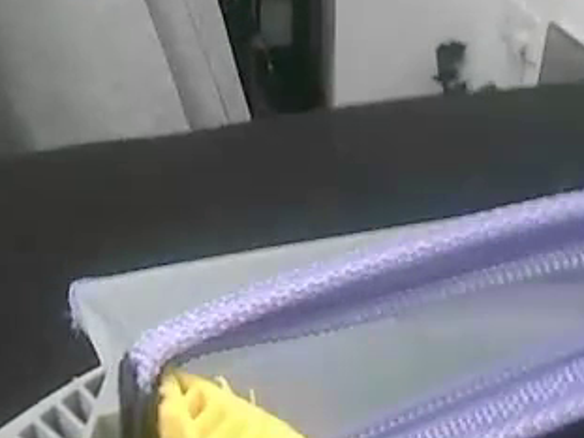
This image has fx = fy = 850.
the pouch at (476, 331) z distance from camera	151 mm
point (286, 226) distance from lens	384 mm
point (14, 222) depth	395 mm
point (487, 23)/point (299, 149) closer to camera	point (299, 149)
